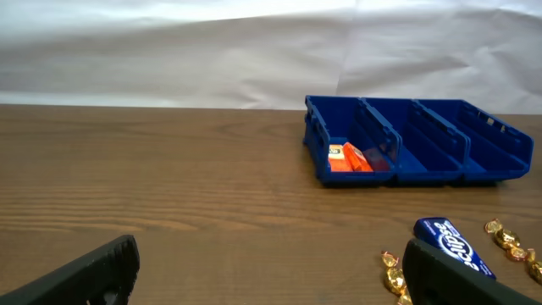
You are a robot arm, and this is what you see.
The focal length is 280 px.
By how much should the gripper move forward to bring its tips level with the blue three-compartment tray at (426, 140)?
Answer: about 35.4 centimeters
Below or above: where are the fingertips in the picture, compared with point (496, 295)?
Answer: above
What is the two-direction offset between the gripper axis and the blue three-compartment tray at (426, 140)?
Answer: right by 24.1 centimeters, then down by 10.6 centimeters
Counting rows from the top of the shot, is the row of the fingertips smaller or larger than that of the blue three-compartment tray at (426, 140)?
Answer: larger
